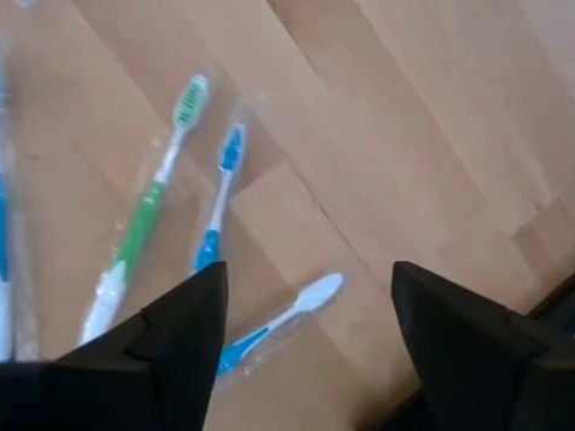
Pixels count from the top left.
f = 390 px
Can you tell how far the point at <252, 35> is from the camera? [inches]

About 9 inches from the camera.

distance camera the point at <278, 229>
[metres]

0.24 metres or so.

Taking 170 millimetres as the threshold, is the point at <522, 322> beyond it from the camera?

no

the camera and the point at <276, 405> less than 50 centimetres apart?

yes

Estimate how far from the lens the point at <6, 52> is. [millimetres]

The camera is 211 millimetres from the point at <6, 52>.

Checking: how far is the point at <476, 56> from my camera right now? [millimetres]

It's about 262 millimetres away.

